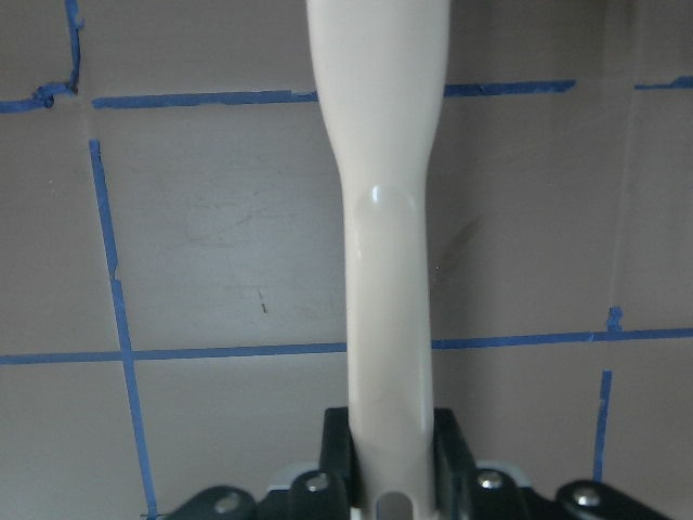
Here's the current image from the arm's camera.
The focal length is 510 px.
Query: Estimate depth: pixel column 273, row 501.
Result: about 4.2 in
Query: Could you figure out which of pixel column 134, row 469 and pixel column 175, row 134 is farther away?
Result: pixel column 134, row 469
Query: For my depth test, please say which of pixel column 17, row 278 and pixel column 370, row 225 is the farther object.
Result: pixel column 17, row 278
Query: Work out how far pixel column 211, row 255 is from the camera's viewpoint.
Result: about 18.5 in
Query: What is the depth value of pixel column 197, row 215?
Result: about 18.0 in
